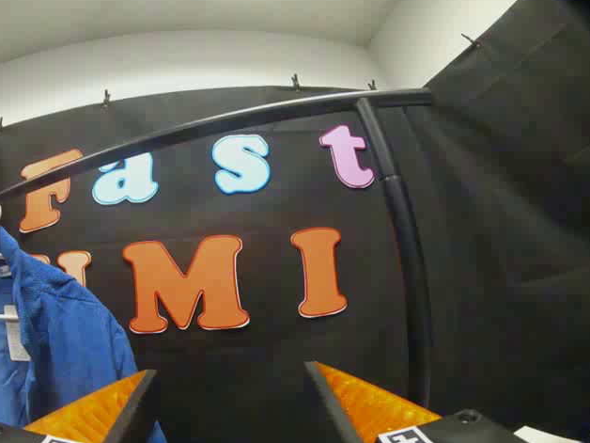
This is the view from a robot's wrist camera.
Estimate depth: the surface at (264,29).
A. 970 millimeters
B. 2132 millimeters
B
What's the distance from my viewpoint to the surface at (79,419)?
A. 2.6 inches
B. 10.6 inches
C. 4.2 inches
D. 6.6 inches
A
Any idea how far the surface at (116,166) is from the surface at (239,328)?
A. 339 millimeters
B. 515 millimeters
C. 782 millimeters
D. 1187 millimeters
C
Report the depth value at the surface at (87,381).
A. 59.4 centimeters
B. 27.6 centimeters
B
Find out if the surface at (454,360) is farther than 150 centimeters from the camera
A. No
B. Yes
A
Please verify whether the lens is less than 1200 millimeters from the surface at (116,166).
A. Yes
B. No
A
